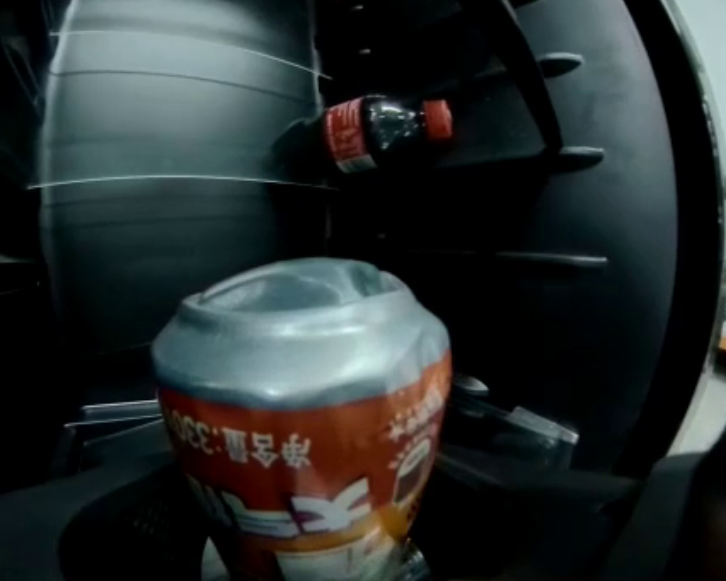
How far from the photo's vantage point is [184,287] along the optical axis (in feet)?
0.615

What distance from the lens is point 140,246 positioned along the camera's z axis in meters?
0.158

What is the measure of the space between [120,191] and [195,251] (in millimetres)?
81

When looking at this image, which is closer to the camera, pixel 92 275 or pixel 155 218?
pixel 92 275

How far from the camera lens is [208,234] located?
201mm

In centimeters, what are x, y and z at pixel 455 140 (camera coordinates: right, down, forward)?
(7.8, -12.1, 20.0)

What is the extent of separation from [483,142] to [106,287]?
1.032 ft

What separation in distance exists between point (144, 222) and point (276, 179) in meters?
0.136

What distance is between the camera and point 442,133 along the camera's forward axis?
190mm

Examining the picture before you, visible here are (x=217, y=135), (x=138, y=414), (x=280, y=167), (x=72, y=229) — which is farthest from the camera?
(x=280, y=167)

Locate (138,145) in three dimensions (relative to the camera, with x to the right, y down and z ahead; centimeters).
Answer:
(-17.4, -12.8, 14.9)

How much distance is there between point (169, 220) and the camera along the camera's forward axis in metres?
0.175

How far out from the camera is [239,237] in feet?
0.732

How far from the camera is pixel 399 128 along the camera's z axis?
190 millimetres

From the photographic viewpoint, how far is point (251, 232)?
232 millimetres

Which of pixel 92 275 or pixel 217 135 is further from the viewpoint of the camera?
pixel 217 135

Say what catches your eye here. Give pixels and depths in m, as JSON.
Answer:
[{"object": "open dark fridge", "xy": [147, 109], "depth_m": 0.148}]

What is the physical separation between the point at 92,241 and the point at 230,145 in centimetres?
15.0
